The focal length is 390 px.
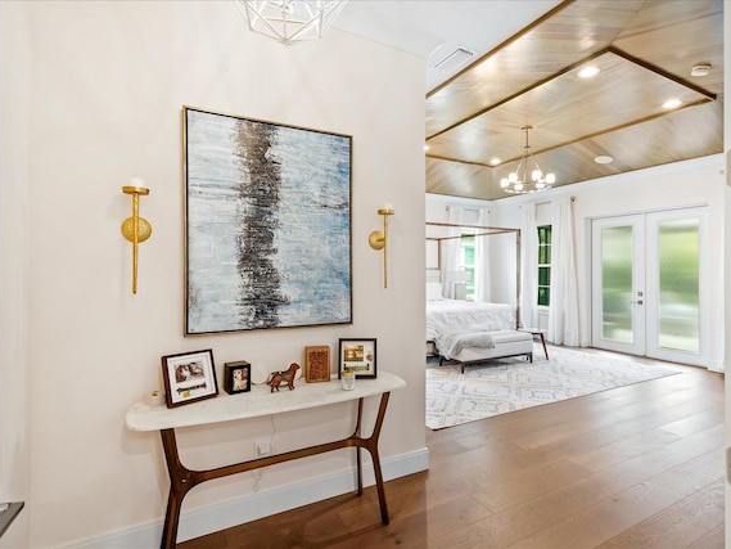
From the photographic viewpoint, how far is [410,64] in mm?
2658

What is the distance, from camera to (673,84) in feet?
12.5

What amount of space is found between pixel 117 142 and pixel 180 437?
4.86 feet

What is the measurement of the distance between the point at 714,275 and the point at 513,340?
2.85 meters

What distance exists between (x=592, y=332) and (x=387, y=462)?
19.2 feet

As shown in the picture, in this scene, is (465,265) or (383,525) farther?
(465,265)

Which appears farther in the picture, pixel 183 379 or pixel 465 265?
pixel 465 265

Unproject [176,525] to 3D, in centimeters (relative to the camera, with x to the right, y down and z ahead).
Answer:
(-84, 112, 177)

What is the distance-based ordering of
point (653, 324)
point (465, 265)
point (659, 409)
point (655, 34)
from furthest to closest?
point (465, 265)
point (653, 324)
point (659, 409)
point (655, 34)

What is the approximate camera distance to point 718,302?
5210 millimetres

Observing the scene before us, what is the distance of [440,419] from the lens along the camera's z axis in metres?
3.63

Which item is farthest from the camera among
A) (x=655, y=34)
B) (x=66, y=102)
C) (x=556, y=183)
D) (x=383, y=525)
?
(x=556, y=183)

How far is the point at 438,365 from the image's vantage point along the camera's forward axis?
18.9ft

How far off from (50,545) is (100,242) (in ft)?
4.47

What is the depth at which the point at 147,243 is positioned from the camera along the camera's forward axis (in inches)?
76.3

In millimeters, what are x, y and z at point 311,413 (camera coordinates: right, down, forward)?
(-317, 819, 2308)

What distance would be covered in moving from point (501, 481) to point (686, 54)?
12.4ft

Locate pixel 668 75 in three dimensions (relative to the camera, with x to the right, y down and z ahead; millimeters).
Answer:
(2897, -1901, 3657)

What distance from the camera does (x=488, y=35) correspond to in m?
2.82

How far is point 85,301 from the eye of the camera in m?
1.82

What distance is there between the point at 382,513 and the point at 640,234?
6239 millimetres

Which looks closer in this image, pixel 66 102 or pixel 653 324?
pixel 66 102

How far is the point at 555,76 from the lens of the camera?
11.9 ft
